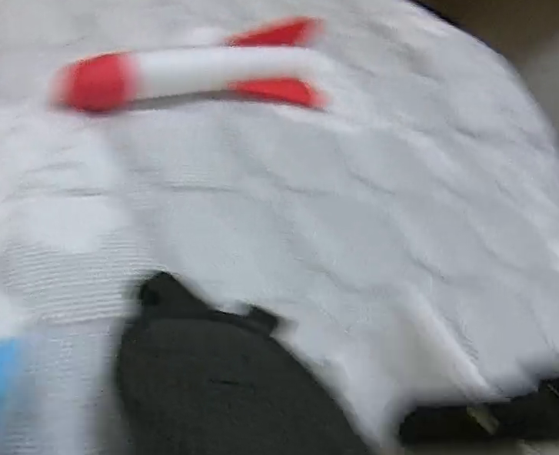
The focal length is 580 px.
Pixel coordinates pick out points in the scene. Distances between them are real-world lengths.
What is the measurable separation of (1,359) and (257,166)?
0.238m

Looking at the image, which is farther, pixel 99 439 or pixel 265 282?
pixel 265 282

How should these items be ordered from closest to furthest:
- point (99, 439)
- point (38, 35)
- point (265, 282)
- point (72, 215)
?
1. point (99, 439)
2. point (72, 215)
3. point (265, 282)
4. point (38, 35)

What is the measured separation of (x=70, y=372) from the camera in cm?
20.4

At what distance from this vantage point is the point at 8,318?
0.667 feet

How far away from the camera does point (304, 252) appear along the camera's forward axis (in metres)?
0.338

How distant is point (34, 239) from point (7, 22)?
19.7 centimetres

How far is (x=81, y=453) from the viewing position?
0.184m

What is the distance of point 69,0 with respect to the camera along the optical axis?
0.405 m

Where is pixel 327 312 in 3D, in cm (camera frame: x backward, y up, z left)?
(-31.1, -4.6, -2.6)

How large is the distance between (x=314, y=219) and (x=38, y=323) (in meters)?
0.199

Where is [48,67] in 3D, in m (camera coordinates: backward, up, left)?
(-0.329, 0.104, 0.140)

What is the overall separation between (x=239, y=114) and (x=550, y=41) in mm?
1292

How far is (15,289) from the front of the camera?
0.704ft

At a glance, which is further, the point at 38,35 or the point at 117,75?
the point at 38,35

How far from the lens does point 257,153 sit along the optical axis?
15.02 inches

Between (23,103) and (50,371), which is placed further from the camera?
(23,103)

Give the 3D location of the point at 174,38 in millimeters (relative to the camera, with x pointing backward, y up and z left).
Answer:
(-447, 156, 82)

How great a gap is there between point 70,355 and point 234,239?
125mm

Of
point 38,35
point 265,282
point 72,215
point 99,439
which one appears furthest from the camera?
point 38,35

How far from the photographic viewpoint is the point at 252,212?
33.6cm

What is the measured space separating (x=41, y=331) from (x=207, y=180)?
150 mm

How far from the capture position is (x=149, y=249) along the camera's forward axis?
0.271 m
